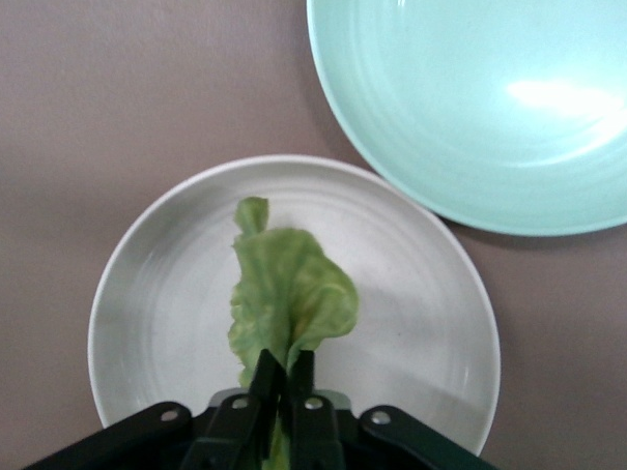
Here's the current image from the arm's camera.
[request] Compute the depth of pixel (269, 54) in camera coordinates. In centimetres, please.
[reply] Roughly 20 cm.
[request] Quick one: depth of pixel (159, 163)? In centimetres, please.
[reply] Its depth is about 21 cm.
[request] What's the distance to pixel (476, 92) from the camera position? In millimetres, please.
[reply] Approximately 179 mm.
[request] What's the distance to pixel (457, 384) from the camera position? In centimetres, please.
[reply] The depth is 20 cm.
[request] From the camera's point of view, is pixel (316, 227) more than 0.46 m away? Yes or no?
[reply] no
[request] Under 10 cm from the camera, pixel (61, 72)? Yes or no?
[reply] no
